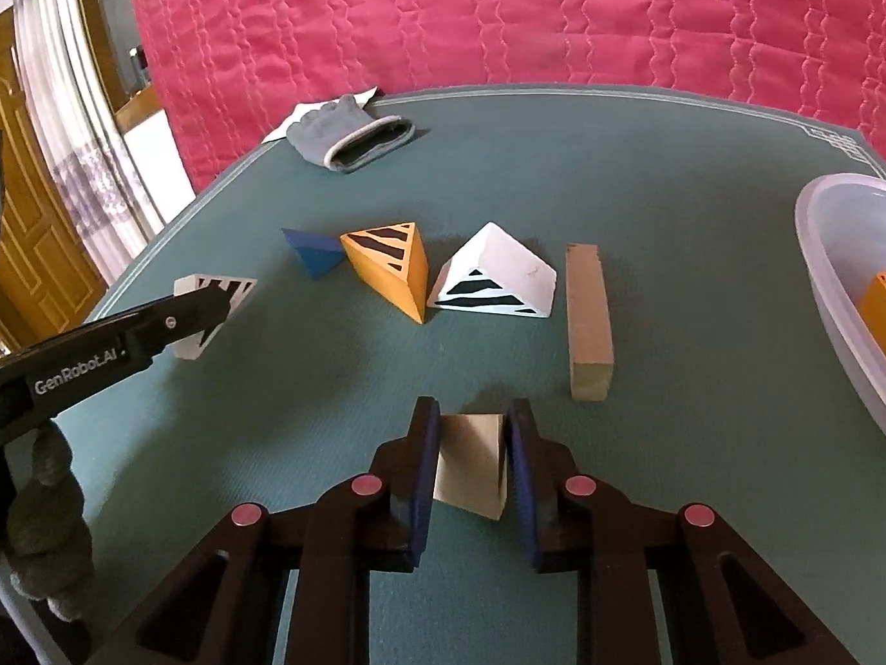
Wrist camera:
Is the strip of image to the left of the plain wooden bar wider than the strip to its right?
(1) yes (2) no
1
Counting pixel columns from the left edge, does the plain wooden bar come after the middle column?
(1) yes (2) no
1
